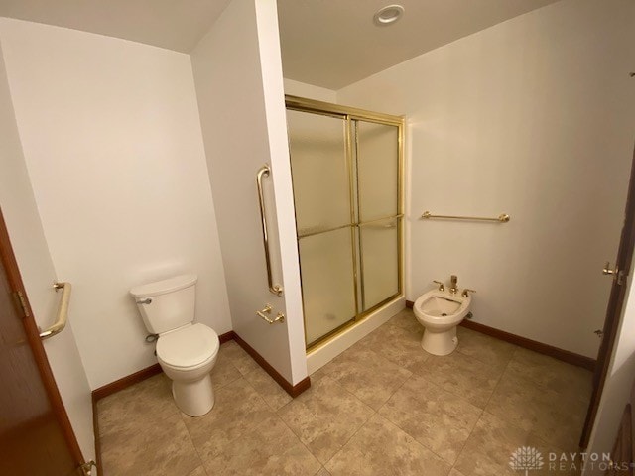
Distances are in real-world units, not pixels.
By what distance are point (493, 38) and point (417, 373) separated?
2384mm

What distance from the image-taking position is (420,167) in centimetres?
223

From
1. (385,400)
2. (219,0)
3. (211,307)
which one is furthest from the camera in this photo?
(211,307)

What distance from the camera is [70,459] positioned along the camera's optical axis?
84cm

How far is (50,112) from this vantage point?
1.42 meters

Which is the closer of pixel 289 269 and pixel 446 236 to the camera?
pixel 289 269

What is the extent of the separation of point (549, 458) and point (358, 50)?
272 centimetres

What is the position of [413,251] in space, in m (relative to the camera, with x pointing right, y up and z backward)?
(0.94, -0.13, -2.44)

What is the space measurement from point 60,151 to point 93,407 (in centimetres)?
161

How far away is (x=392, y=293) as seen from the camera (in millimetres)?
2527

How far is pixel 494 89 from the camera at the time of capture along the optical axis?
1.76m

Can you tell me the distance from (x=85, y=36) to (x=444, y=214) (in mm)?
2753

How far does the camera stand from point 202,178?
77.6 inches

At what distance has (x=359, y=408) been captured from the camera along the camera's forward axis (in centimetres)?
151

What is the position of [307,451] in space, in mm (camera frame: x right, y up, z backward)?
(-54, -1102, -1281)

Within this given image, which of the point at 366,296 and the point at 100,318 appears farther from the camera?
the point at 366,296

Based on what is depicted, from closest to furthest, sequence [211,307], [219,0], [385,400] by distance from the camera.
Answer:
[219,0] → [385,400] → [211,307]

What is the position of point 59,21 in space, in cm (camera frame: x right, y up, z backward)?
(-141, 119, -136)

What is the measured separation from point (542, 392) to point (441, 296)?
817 mm

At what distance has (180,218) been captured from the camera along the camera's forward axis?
1.90 metres

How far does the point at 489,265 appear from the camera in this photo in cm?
198

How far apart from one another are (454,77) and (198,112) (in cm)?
198

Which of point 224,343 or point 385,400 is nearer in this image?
point 385,400
